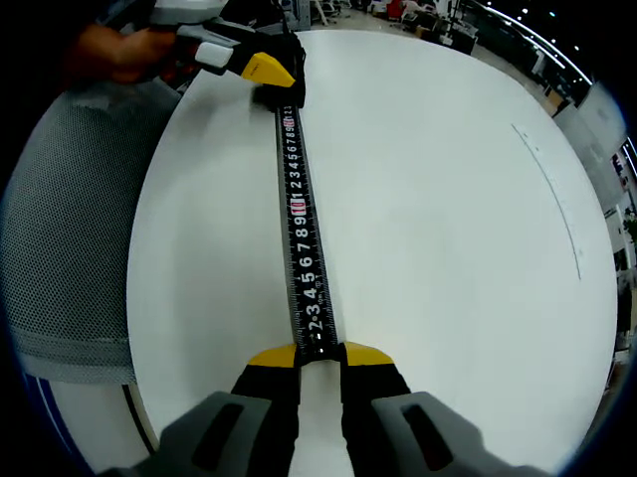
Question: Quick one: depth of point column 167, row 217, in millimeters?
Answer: 161 mm

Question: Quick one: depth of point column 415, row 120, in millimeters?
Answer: 193 mm

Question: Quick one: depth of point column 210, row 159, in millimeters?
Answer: 180 mm

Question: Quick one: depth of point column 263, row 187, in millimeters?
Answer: 165 mm

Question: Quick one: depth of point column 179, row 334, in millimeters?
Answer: 128 mm

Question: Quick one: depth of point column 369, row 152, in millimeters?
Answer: 175 mm

